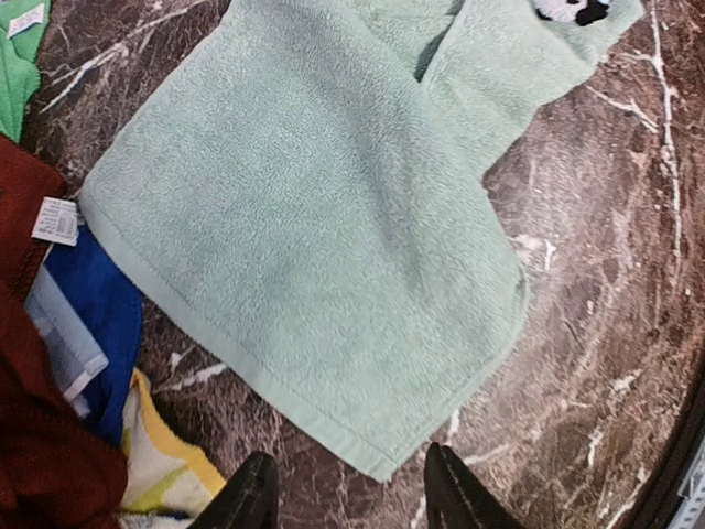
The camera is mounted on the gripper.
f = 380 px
### Find the distance between the spot at x=548, y=406 and the camera.
a. 40.6 cm
b. 13.9 cm
c. 28.4 cm
d. 19.8 cm
d

### The spot at x=166, y=158 is how far from the spot at x=535, y=263?
a. 12.8 cm
b. 22.3 cm
b

### please estimate depth for the spot at x=535, y=263
a. 11.2 cm
b. 19.9 cm
b

### What distance separates the spot at x=166, y=158 from the camera?
a. 10.9 cm
b. 19.8 cm
b

### How far away does the spot at x=156, y=446 sit from the point where this was shot?
a. 6.4 cm
b. 17.2 cm
c. 28.3 cm
d. 10.5 cm
b

### Tell me the distance from the camera to the spot at x=348, y=260.
a. 12.2 cm
b. 19.8 cm
c. 7.5 cm
b

### Tell me if the spot at x=242, y=56 is beyond 10 cm from the camera.
a. No
b. Yes
b

